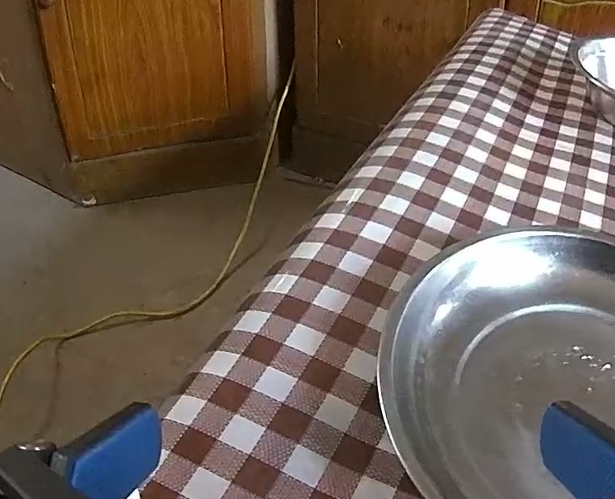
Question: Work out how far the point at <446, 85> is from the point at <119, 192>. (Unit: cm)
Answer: Close to 80.8 cm.

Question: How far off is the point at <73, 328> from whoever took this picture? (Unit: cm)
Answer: Roughly 89.9 cm from the viewpoint.

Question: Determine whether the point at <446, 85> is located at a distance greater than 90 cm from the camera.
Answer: no

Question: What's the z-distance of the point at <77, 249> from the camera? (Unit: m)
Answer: 1.042 m, roughly.

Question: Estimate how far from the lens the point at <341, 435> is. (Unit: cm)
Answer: It's about 24.5 cm away.

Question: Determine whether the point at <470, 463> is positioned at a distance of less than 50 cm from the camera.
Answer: yes

